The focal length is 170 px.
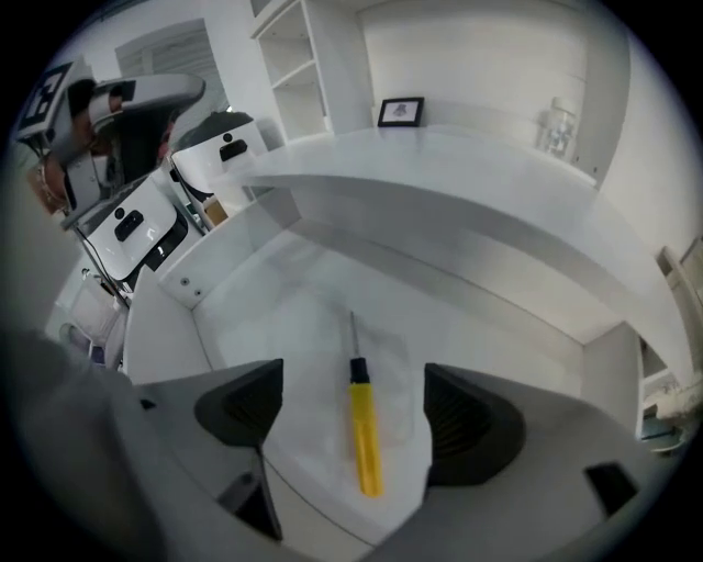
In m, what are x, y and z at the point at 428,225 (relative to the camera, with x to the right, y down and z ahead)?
(0.084, -0.063, 0.170)

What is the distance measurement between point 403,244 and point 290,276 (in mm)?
164

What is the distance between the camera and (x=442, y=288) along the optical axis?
177mm

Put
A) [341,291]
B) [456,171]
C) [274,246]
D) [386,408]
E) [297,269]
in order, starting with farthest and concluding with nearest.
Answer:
[274,246] → [297,269] → [341,291] → [386,408] → [456,171]

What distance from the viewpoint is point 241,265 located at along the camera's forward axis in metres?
0.270

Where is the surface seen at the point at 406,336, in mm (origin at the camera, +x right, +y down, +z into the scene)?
(52, 53, 153)

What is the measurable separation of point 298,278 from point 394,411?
194 millimetres

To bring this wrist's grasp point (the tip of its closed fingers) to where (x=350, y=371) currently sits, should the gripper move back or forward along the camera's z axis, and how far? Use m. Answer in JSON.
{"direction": "forward", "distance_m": 0.027}

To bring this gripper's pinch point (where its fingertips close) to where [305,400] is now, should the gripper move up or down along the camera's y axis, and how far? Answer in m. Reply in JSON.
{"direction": "down", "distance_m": 0.056}

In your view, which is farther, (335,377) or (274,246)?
(274,246)

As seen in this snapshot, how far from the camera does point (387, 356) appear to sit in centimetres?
14.5

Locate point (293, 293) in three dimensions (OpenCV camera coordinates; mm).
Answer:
(-79, 15, 210)

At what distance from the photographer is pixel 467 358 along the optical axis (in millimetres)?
128

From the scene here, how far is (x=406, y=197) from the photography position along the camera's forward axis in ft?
0.281

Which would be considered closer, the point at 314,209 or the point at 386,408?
the point at 386,408

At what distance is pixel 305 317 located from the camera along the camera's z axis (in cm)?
18.5

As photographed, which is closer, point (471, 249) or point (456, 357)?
point (456, 357)

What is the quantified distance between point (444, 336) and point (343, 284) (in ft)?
0.418

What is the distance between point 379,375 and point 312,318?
3.71 inches

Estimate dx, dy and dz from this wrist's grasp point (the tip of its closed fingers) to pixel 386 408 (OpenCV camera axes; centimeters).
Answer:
(3.4, 5.3, 1.1)

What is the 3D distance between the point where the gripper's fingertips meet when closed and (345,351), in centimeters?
5.0

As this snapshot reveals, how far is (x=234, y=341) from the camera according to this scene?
178 millimetres

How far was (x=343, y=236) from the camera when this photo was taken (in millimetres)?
266

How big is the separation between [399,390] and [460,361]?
62 millimetres

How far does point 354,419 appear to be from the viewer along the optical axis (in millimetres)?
109

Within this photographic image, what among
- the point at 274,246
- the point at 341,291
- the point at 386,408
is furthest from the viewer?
the point at 274,246

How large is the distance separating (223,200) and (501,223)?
0.647 m
